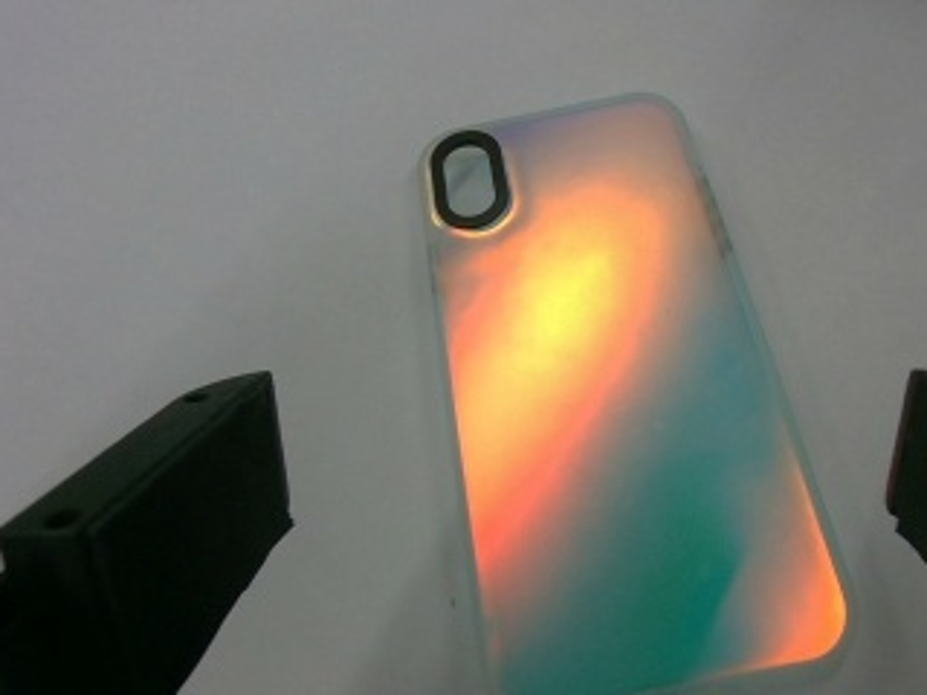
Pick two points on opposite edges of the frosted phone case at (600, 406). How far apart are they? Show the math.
Real size ≈ 7.8 cm
Endpoints: (458, 430), (775, 377)
Size in the image = sqrt((775 - 458)^2 + (430 - 377)^2) = 321 px
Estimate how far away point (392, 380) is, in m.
0.160
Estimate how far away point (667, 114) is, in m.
0.189
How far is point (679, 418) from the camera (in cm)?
15.0
